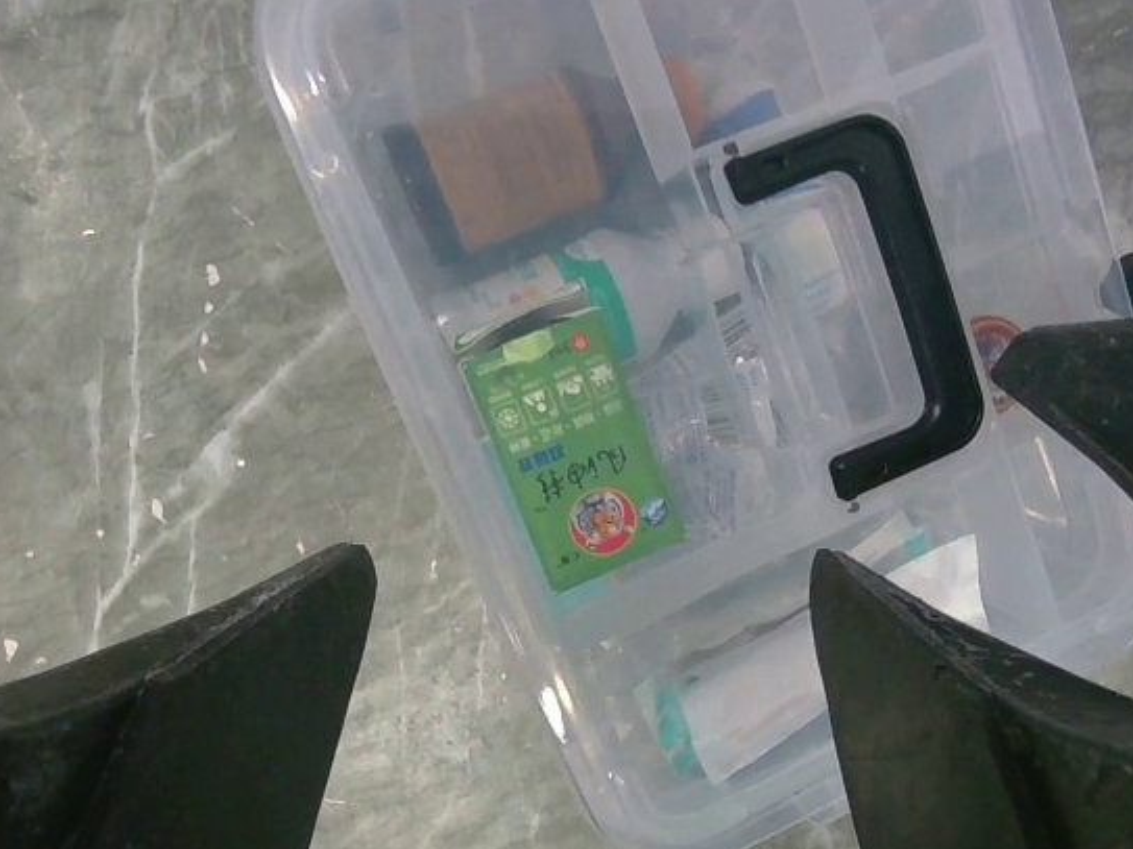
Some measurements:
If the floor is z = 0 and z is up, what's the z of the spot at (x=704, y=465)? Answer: Around 127 millimetres
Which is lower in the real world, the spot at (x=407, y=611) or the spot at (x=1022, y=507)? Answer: The spot at (x=407, y=611)
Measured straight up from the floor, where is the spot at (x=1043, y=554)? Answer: Around 127 millimetres
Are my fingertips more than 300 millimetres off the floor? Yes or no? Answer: No
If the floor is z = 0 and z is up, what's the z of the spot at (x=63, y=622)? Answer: Around 0 millimetres
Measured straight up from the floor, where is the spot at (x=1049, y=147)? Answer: Around 130 millimetres
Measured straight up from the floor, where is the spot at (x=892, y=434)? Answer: Around 132 millimetres
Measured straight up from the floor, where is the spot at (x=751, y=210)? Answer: Around 132 millimetres
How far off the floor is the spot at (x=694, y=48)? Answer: Around 127 millimetres
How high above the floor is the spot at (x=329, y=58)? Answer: Around 129 millimetres
